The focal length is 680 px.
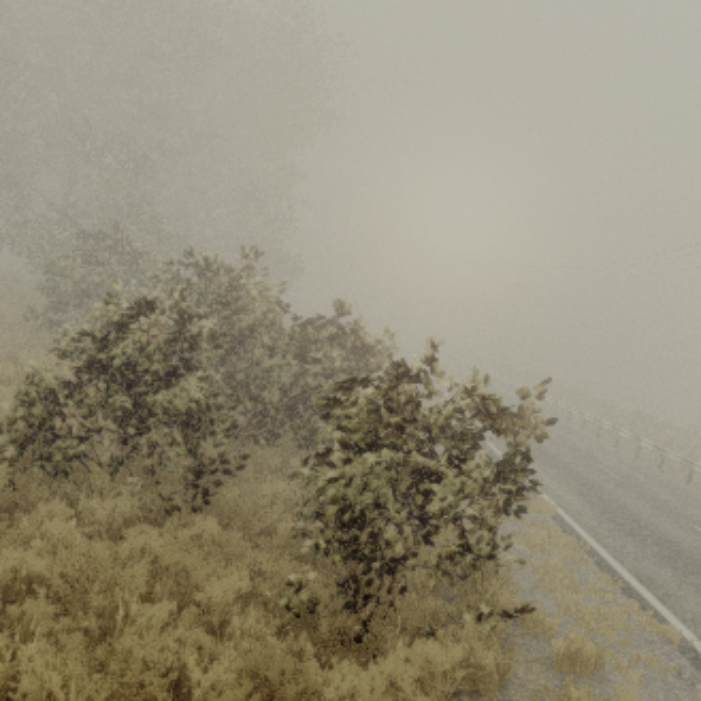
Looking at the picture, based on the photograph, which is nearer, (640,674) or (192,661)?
(192,661)

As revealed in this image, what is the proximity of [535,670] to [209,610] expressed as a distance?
11.4 feet

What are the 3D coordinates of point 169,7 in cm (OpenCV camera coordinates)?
(-755, -1437, 2883)

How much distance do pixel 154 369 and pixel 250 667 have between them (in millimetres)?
4033

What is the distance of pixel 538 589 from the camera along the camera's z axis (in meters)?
9.55

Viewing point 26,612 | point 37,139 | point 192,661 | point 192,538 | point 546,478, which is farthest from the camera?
point 37,139

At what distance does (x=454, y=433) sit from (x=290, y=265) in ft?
100

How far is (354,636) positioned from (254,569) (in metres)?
1.94

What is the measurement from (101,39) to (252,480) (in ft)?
76.9

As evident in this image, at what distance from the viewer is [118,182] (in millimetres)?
27654

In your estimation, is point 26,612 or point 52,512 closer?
point 26,612

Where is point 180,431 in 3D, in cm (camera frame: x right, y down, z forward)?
(-216, 104, 876)

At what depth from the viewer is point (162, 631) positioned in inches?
244

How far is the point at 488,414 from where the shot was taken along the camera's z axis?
6.60m

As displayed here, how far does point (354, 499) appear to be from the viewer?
635cm

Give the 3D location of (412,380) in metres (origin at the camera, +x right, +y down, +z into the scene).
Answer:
(0.67, 0.32, 7.23)

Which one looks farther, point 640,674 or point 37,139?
point 37,139

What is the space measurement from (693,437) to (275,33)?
2934 centimetres

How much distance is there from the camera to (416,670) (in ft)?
19.5

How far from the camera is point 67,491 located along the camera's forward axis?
8433 millimetres

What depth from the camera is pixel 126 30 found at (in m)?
27.0

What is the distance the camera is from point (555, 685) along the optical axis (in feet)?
22.6

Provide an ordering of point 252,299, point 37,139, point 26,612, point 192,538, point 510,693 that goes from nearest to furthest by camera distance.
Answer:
point 26,612, point 510,693, point 192,538, point 252,299, point 37,139
